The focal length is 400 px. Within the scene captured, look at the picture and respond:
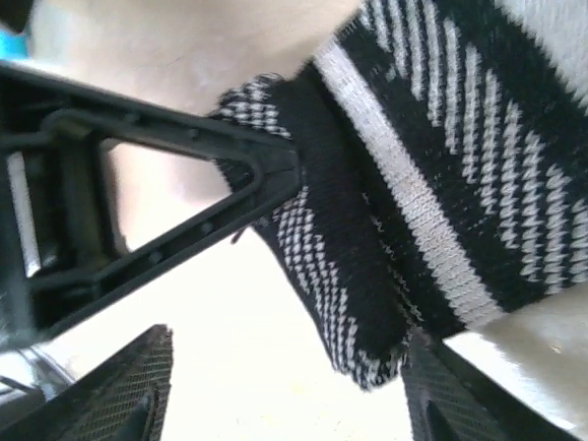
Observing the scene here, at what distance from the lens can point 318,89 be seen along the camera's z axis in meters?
0.116

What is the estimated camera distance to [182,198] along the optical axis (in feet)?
0.656

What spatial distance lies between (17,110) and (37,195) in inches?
0.78

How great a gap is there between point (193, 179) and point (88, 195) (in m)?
0.087

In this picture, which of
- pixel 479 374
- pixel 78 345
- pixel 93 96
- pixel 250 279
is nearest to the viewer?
pixel 479 374

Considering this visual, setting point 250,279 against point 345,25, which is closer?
point 345,25

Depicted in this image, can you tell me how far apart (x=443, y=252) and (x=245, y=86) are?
0.069 meters

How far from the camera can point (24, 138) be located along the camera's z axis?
3.45 inches

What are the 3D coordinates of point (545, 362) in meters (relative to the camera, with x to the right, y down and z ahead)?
(0.058, 0.033, 0.093)

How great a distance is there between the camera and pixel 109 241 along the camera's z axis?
111 millimetres

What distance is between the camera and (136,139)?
107 mm

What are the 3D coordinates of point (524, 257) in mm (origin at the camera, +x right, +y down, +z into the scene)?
(50, 8, 88)

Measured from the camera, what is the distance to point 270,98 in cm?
10.9

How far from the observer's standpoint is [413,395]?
9.1 centimetres

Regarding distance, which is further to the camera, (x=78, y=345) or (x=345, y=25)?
(x=78, y=345)

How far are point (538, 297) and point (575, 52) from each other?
51mm

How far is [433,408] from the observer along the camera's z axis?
0.267 ft

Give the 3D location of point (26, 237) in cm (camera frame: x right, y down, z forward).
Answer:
(-5.9, 0.4, 8.7)

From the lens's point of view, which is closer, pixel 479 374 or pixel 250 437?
pixel 479 374

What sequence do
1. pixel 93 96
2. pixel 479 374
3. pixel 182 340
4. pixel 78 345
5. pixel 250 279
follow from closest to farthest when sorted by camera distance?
pixel 479 374
pixel 93 96
pixel 250 279
pixel 182 340
pixel 78 345

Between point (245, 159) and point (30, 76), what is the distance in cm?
5.3

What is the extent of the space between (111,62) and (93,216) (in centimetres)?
17.1

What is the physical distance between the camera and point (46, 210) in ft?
0.303
